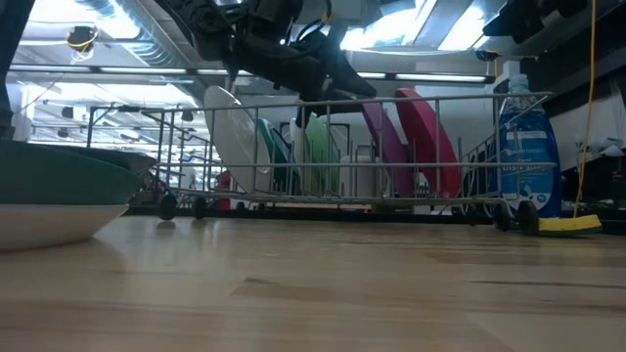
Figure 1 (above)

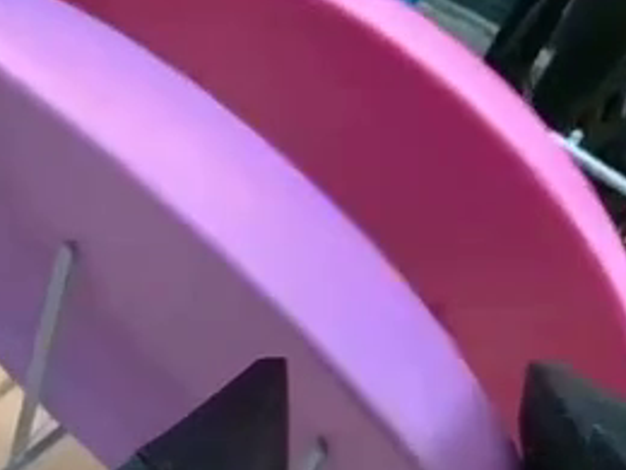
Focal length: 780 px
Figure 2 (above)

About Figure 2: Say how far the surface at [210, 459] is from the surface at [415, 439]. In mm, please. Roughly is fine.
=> 24 mm
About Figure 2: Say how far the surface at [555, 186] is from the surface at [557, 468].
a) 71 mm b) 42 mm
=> a)
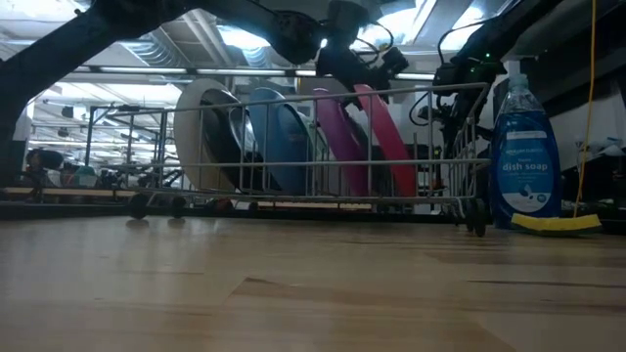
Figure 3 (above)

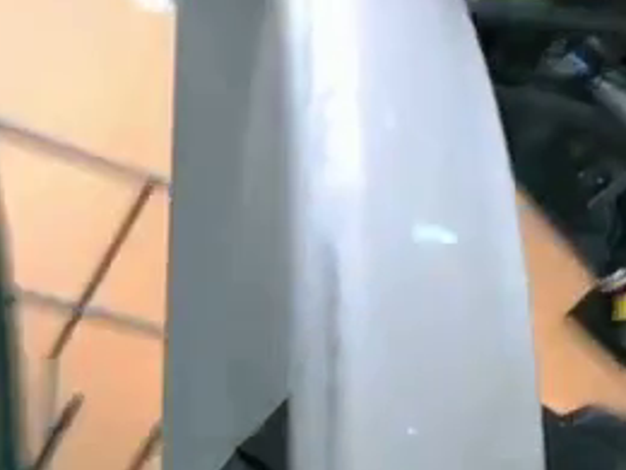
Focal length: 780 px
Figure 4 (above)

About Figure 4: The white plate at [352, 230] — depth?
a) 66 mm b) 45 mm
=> a)
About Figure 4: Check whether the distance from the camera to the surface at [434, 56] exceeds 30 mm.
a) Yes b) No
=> a)
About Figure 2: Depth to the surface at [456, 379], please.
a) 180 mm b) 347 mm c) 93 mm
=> c)
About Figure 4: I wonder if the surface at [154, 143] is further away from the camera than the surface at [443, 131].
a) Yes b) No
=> a)
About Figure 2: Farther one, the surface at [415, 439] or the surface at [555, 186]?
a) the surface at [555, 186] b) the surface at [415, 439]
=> a)
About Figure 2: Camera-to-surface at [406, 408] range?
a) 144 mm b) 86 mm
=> b)
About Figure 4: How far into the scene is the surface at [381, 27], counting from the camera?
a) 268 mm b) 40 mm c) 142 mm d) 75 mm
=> d)
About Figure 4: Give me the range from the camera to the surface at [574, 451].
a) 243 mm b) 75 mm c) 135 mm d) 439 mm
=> b)
